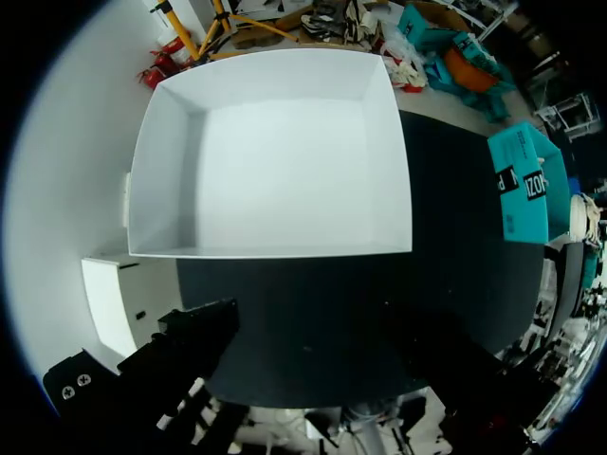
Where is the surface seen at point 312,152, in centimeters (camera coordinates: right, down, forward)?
(0.6, -14.3, 33.8)

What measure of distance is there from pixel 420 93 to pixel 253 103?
1.484m

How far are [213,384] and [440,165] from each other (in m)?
0.731

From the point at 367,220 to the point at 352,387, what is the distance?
0.373 metres

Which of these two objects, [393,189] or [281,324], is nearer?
[393,189]

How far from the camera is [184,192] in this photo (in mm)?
337

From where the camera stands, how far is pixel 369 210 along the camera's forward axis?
341 mm

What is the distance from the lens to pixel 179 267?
13.36 inches

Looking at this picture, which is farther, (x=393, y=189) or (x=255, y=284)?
(x=255, y=284)

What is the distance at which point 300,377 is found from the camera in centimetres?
34.7

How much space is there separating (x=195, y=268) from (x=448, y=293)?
1.727ft

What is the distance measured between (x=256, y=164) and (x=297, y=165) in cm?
7.4

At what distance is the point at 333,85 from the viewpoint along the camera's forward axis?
289 millimetres

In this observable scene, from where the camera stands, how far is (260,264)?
13.46 inches

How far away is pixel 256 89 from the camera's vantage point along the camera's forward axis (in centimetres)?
29.1

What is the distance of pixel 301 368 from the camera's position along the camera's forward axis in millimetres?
347

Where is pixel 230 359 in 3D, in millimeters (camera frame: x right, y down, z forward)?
(-168, 274, 345)

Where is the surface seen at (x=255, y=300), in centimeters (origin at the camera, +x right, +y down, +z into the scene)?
(-9.7, 12.3, 34.3)

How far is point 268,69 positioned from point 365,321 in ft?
1.570

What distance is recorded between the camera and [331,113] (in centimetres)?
33.6

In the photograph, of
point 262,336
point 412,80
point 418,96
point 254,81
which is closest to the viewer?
point 254,81

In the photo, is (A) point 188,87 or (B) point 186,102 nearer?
(A) point 188,87

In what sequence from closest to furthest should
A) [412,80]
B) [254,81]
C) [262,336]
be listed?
[254,81] < [262,336] < [412,80]
